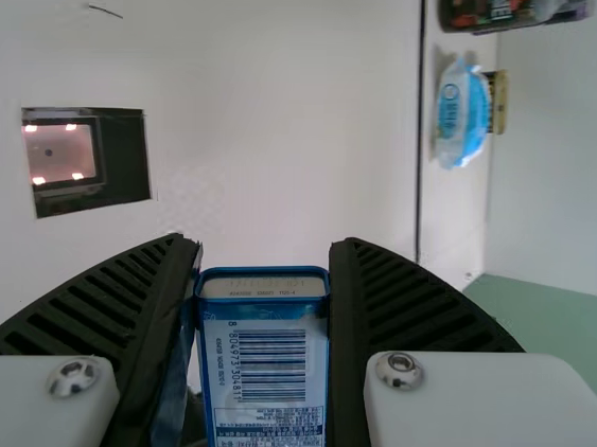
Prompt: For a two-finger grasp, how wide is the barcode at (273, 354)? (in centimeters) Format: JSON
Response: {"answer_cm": 1.8}

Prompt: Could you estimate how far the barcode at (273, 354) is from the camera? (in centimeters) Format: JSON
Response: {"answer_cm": 11.1}

